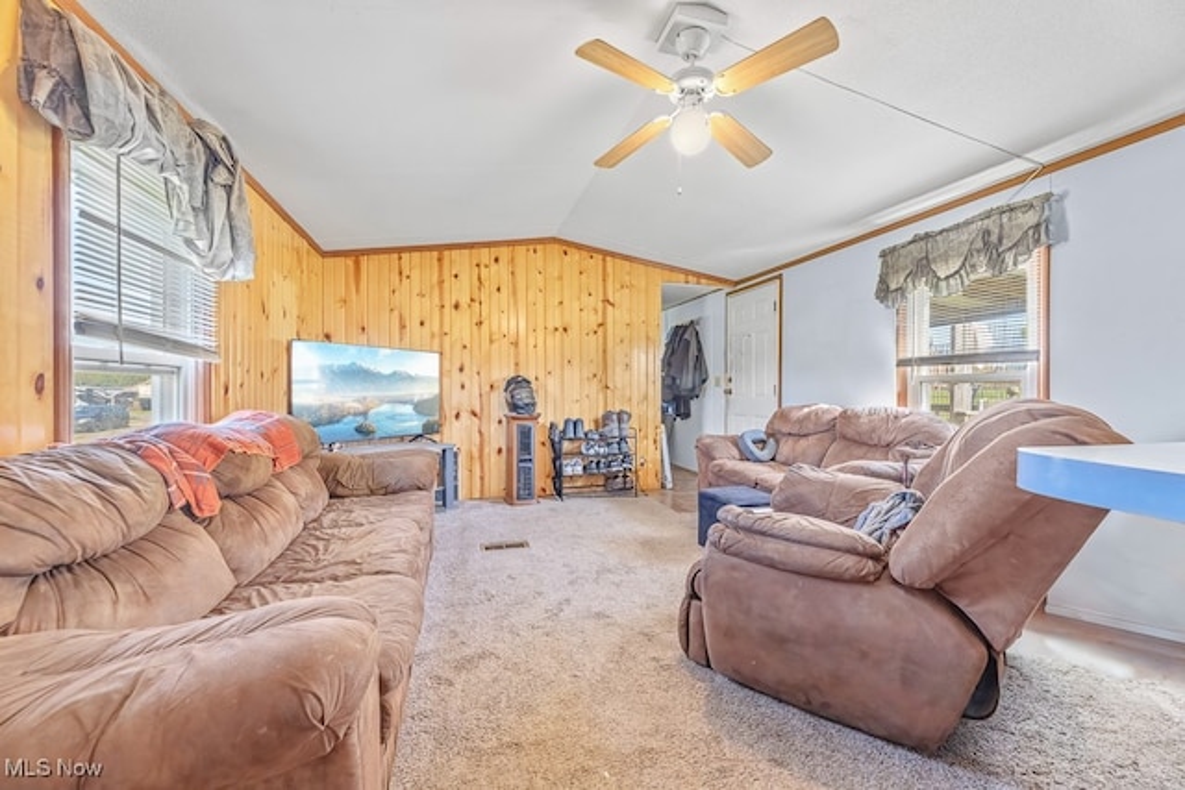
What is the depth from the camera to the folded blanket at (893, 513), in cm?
170.7
